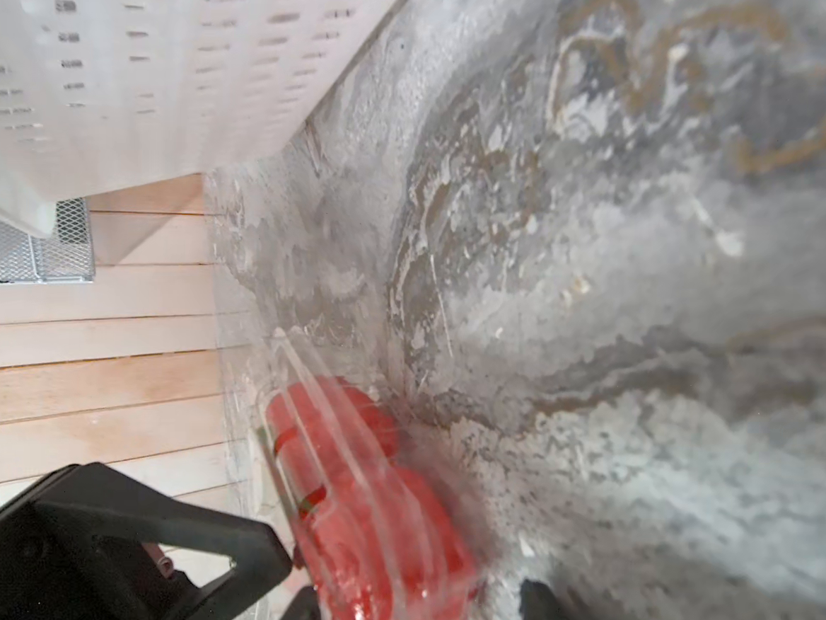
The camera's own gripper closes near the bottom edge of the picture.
- Say whether the white basket at (45, 63) is left of the gripper. Reply YES or NO.
- YES.
- Up-down offset from the TCP line to the white basket at (45, 63), per the wrist camera? Reply in plain English.
- Relative to where the jaws point in the wrist view, the white basket at (45, 63) is 0.092 m up.
- How far must I push the gripper forward so the fingertips line up with the white basket at (45, 63)? Reply in plain English.
- Looking down the gripper's axis, the fingertips are behind the white basket at (45, 63) by 0.050 m.
